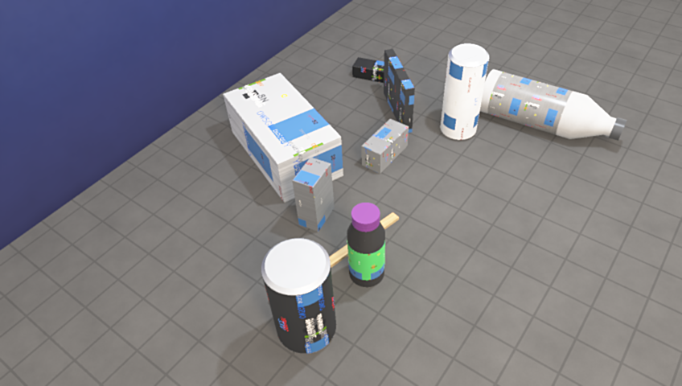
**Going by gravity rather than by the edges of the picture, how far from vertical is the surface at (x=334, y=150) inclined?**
0°

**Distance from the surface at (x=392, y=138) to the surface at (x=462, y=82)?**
12.0 cm

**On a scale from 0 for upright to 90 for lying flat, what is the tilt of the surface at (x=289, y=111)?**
90°

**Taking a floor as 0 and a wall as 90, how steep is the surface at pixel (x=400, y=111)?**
90°

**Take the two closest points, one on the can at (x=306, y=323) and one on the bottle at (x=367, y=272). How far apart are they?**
4.6 cm

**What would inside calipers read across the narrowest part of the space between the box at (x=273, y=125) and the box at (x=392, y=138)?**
3.3 cm

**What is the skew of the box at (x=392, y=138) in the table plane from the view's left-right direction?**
53°

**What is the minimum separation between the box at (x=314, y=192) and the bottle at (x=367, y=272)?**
6.7 cm

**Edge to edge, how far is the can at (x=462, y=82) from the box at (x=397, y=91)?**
4.3 cm

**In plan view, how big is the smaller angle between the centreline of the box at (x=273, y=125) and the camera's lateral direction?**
59°

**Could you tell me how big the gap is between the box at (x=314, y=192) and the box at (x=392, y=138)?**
8.8 cm

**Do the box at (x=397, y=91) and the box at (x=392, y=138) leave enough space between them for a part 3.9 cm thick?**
no

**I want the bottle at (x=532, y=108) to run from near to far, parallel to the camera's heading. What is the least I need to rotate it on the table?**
56°

